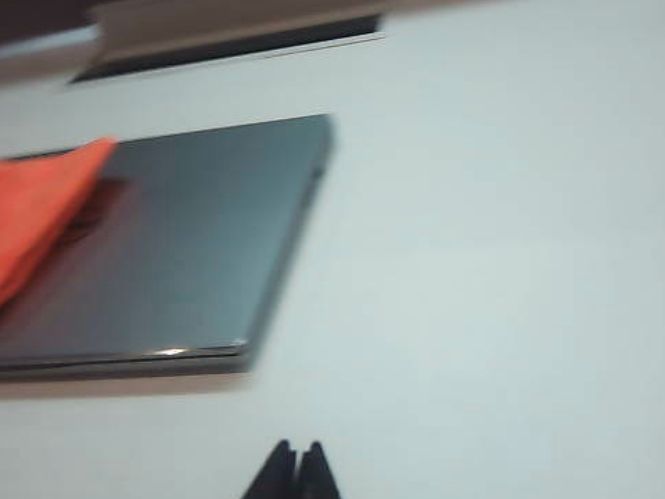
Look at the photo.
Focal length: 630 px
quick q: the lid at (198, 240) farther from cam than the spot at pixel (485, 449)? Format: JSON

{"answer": true}

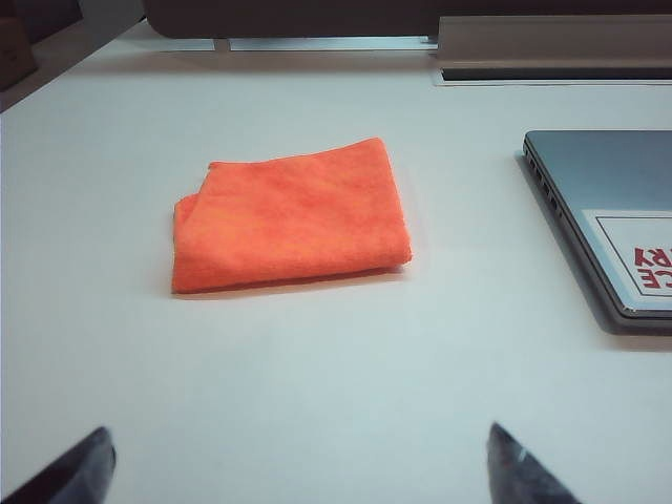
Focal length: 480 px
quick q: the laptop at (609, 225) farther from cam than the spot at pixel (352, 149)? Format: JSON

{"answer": false}

